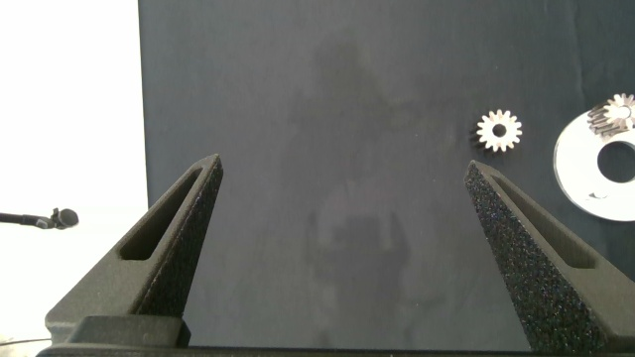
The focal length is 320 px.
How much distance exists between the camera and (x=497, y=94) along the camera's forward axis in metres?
0.418

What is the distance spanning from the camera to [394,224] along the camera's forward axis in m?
0.421

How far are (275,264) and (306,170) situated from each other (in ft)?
0.441

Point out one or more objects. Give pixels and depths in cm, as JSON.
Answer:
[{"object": "lone gear", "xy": [499, 130], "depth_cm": 39.9}, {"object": "plate", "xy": [585, 178], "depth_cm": 38.9}]

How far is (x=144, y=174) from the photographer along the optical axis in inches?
18.53

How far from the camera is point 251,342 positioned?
0.429m

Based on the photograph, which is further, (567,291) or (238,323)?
(238,323)

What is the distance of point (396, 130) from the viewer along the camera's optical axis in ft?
1.415

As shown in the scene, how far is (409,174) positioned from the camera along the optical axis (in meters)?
0.424

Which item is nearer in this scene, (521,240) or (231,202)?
(521,240)

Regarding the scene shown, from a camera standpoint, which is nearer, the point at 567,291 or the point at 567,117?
the point at 567,291

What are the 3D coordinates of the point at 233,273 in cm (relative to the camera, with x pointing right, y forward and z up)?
(-11.5, 44.1, -13.0)

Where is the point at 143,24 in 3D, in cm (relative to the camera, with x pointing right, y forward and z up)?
(-26.9, 49.4, 23.9)

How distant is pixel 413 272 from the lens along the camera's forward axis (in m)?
0.412

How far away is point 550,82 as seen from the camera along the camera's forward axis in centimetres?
41.1

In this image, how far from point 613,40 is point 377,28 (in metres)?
0.297

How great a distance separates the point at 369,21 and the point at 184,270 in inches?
17.75

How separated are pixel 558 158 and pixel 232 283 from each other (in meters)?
0.450
